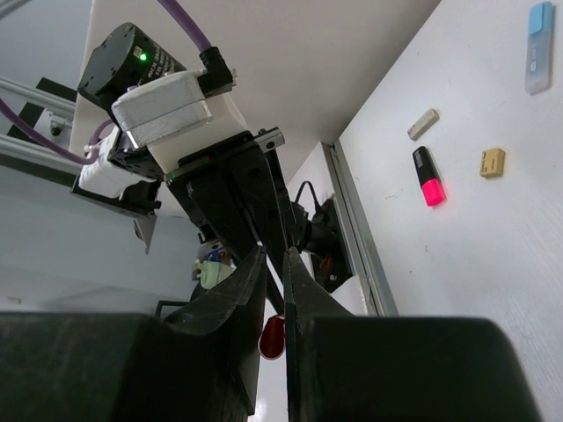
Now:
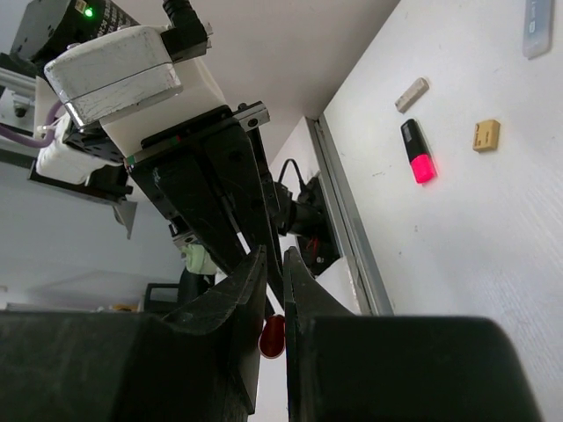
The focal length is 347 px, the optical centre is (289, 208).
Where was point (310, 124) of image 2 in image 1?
[325, 149]
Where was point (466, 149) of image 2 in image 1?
[474, 175]
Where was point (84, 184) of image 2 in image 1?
[119, 198]
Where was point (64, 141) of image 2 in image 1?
[109, 160]
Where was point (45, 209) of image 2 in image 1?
[63, 224]
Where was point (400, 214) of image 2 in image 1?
[411, 235]
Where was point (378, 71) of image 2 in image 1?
[392, 101]
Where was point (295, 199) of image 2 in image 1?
[310, 219]
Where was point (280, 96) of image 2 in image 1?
[298, 122]
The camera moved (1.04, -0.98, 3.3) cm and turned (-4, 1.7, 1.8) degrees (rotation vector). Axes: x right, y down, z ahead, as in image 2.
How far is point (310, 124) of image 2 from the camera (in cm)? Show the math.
Same point in image 1: (325, 149)
Lens distortion: small
With the camera's turn undone = (325, 149) rotated by (4, -1.7, -1.8) degrees = (313, 123)
Disparity in x = 313 - 310 = 3 px, too small to triangulate
Depth ≈ 80.3 cm
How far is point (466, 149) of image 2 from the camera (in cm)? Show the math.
Same point in image 1: (474, 175)
Lens distortion: small
With the camera's turn undone = (474, 175) rotated by (4, -1.7, -1.8) degrees = (461, 145)
Disparity in x = 461 - 466 = -5 px, too small to triangulate
Depth ≈ 41.6 cm
